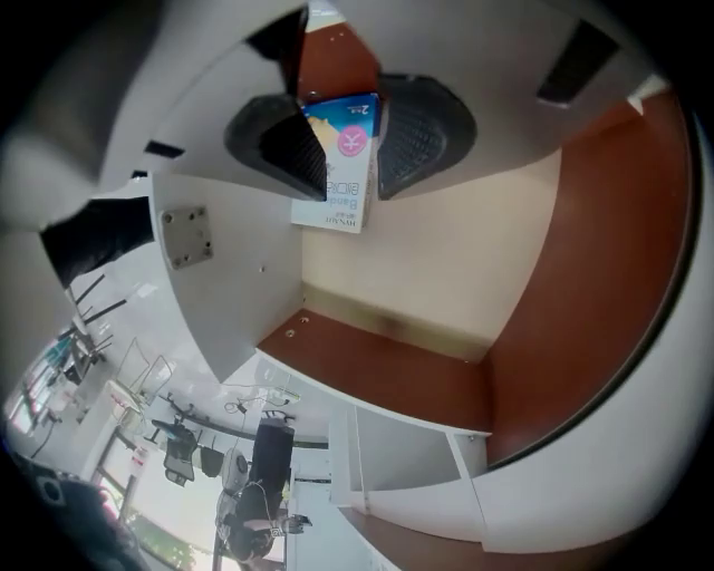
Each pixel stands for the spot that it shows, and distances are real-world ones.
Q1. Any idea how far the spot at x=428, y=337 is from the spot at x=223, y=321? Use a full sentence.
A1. The distance from the spot at x=428, y=337 to the spot at x=223, y=321 is 8.7 inches.

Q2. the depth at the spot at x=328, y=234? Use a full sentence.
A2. The range from the camera to the spot at x=328, y=234 is 7.8 inches.

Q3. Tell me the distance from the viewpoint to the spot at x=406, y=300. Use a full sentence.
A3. Seen from the camera, the spot at x=406, y=300 lies at a depth of 7.3 inches.

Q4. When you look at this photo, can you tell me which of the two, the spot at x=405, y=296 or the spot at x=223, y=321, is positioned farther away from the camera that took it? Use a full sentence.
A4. Comparing the spot at x=405, y=296 with the spot at x=223, y=321, the object at greater depth is the spot at x=405, y=296.

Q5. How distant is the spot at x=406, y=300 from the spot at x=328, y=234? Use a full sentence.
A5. The real-world distance between the spot at x=328, y=234 and the spot at x=406, y=300 is approximately 4.8 inches.

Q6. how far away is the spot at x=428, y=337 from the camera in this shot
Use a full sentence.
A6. In camera coordinates, the spot at x=428, y=337 has a depth of 7.5 inches.

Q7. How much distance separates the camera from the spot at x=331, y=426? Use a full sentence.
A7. Seen from the camera, the spot at x=331, y=426 lies at a depth of 44.5 inches.

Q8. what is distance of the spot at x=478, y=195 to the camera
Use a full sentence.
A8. In this image, the depth of the spot at x=478, y=195 is roughly 4.9 inches.

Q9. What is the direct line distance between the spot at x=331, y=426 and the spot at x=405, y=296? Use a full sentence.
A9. Measured point to point, the spot at x=331, y=426 and the spot at x=405, y=296 are 59.4 inches apart.

